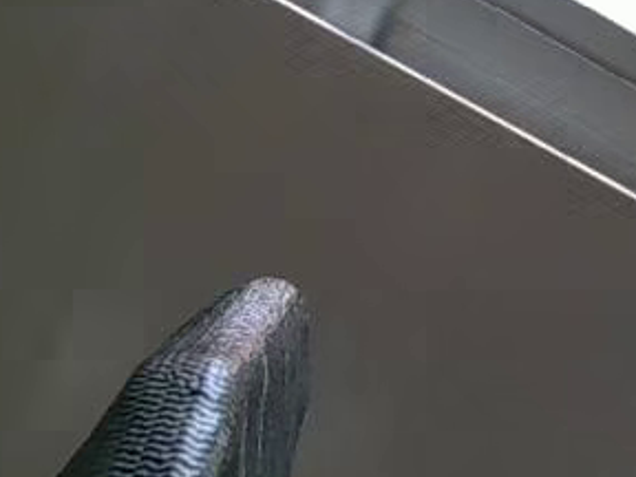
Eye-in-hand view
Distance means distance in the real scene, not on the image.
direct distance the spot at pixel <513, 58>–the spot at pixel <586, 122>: 40 mm
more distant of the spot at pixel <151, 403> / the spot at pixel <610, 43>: the spot at pixel <610, 43>
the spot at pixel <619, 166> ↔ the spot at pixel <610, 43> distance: 52 mm
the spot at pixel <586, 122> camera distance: 359 mm
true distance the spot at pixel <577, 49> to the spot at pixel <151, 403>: 327 mm
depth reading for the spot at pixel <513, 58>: 361 mm
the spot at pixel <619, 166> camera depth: 358 mm
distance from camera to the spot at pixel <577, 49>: 361 mm
